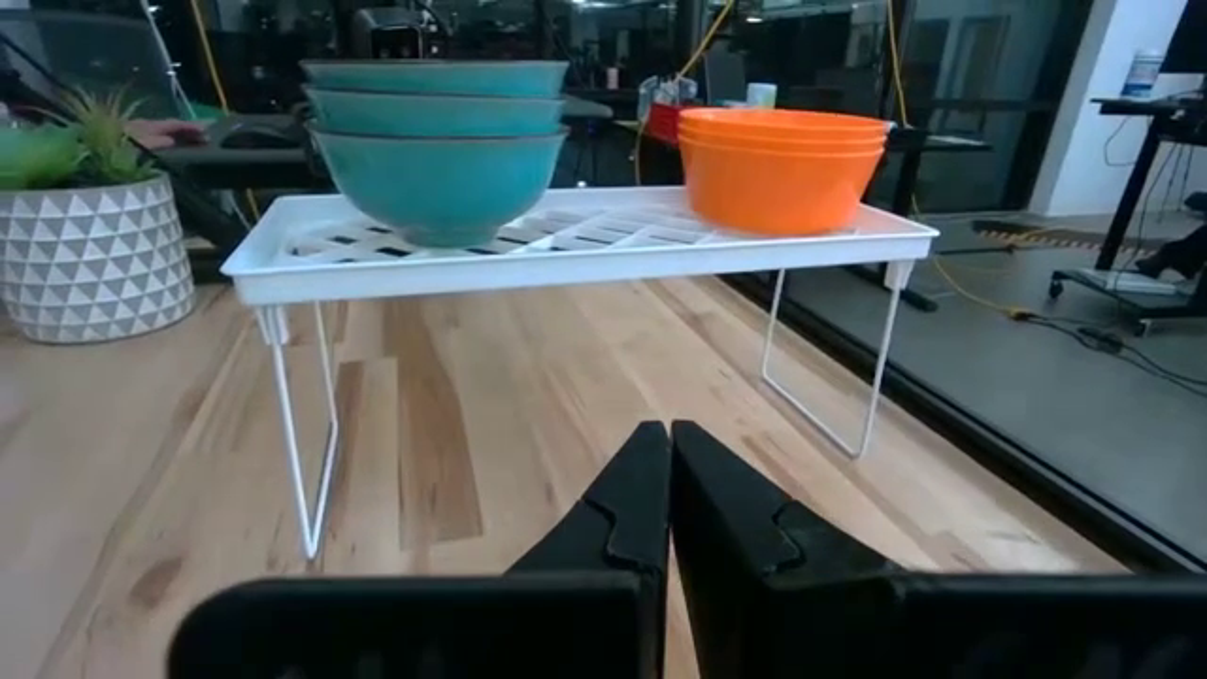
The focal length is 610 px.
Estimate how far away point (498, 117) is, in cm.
24.7
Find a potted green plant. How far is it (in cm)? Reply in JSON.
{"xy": [95, 257], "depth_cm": 48.4}
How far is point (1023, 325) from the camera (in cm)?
293.9
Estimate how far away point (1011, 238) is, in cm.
439.1
